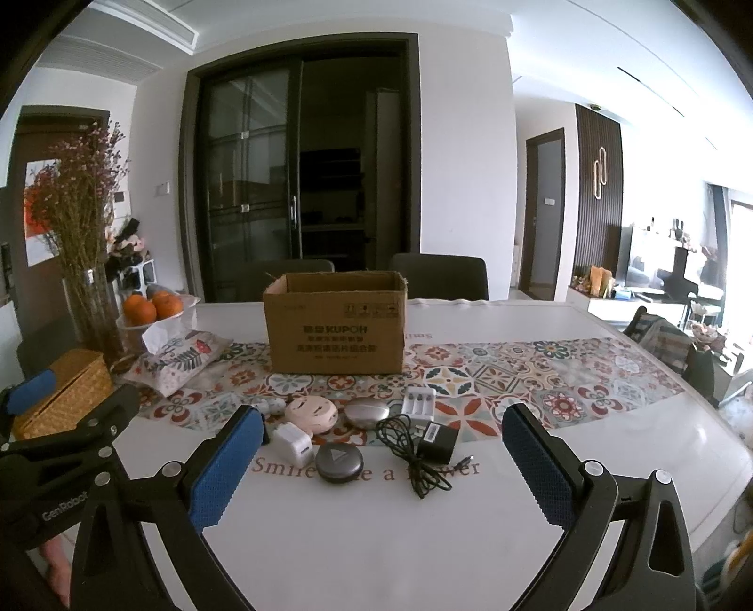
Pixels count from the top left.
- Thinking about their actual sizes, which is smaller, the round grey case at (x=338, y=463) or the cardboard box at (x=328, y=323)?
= round grey case
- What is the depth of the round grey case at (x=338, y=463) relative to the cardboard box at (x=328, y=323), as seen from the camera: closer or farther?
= closer
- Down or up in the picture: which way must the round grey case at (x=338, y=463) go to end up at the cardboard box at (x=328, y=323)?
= up
